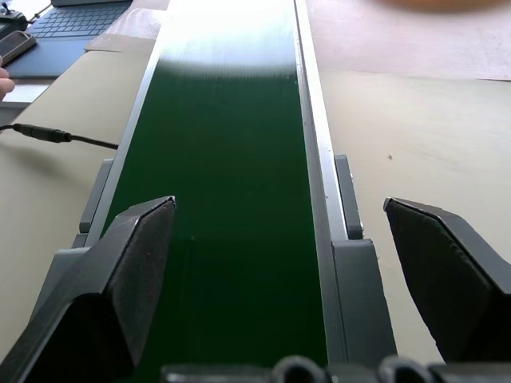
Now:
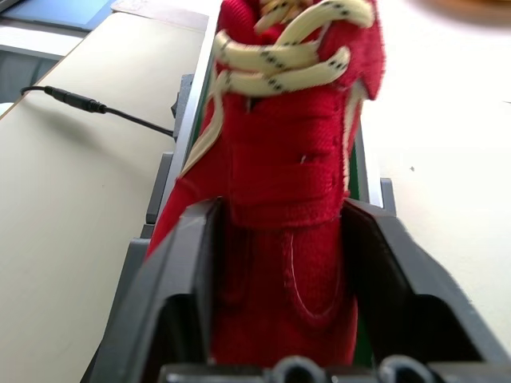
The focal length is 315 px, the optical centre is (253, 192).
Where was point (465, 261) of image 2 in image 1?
hidden
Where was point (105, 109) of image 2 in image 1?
[70, 137]
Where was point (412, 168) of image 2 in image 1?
[390, 157]
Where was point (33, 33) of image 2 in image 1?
[19, 86]
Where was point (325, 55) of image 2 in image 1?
moved
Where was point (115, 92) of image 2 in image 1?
[82, 121]
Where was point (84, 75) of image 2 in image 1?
[53, 110]
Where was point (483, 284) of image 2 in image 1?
hidden
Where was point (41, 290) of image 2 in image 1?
out of view
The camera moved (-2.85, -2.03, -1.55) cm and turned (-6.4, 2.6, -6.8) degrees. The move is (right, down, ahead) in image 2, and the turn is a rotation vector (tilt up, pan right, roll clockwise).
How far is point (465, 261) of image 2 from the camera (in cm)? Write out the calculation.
Match in image 1: hidden, so can't triangulate
Depth by eye: about 18.4 cm
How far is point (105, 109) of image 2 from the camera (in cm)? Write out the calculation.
Match in image 1: (70, 137)
Lens distortion: small
With the camera's turn undone = (70, 137) rotated by (6.4, -2.6, 6.8) degrees = (55, 74)
Disparity in x = 55 - 105 = -50 px
Pixels from centre = 55 - 253 = -198 px
Depth = (focal length * move right - pixels from centre * move ahead) / disparity = (315 * (-2.85) - (-198) * (-1.55)) / (-50) = (-897.75 - 306.9) / (-50) = -1204.65 / (-50) = 24.1 cm
